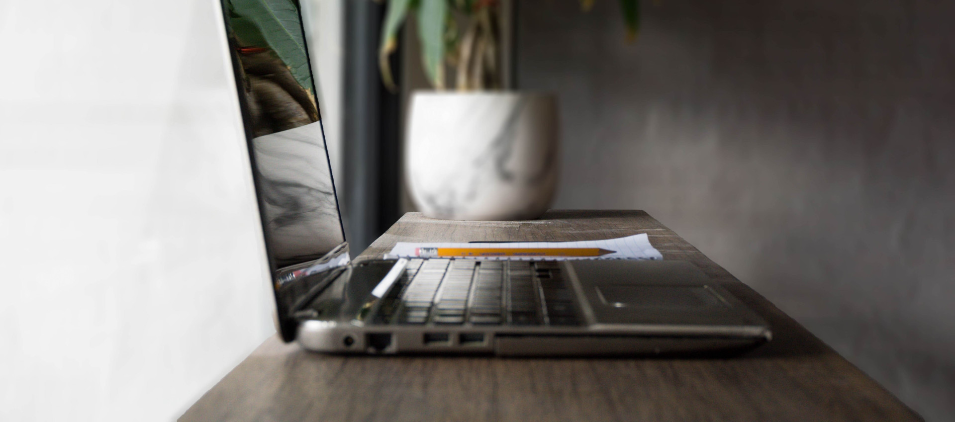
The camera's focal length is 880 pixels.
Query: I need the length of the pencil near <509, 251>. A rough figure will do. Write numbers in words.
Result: fifteen centimetres
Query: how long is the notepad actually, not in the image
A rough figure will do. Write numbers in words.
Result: twenty-one centimetres
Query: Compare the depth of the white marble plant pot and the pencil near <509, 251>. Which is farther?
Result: the white marble plant pot
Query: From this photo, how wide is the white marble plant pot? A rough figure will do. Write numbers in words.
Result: fifteen centimetres
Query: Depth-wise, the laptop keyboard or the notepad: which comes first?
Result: the laptop keyboard
